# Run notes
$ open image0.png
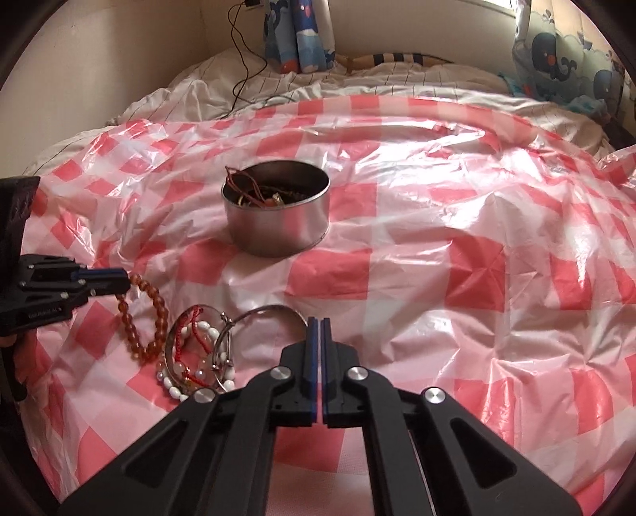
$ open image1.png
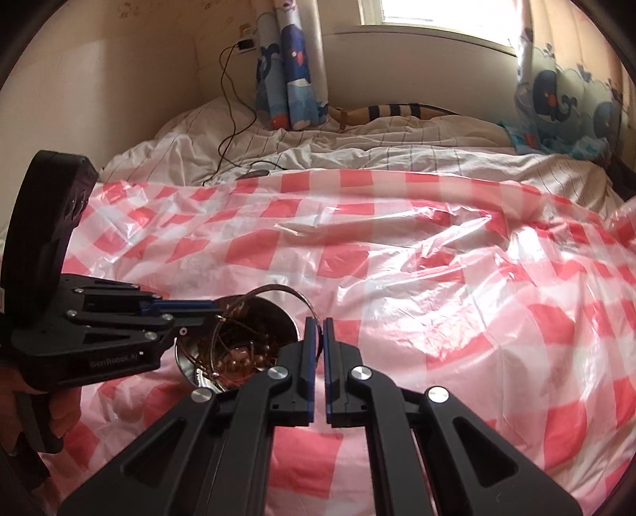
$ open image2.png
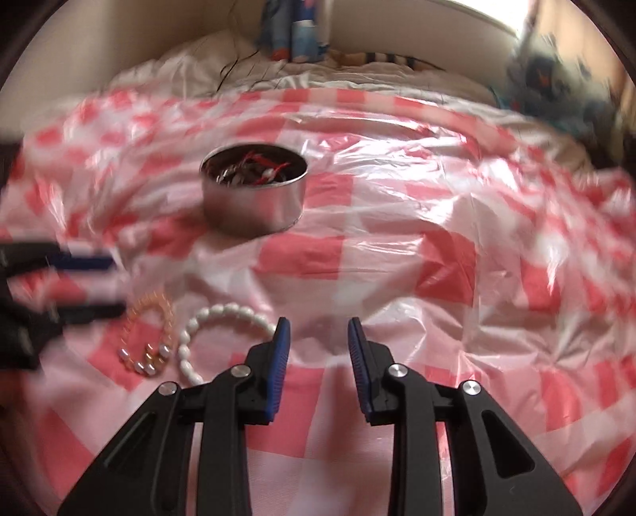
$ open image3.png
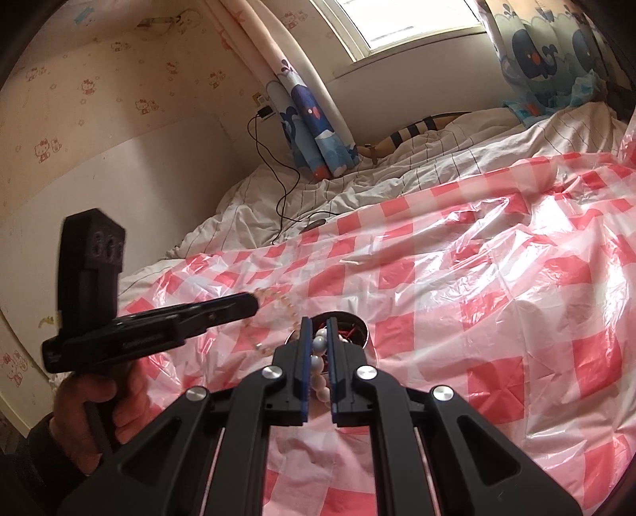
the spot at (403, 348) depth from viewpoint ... 9.6 in
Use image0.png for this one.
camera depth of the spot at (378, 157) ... 11.4 in
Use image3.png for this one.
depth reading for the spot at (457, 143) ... 23.3 in
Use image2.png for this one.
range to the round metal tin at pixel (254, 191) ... 6.6 in
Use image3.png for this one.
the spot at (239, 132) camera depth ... 42.9 in
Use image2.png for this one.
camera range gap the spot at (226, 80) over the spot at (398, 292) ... 15.5 in
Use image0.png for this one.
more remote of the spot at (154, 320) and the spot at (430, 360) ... the spot at (154, 320)
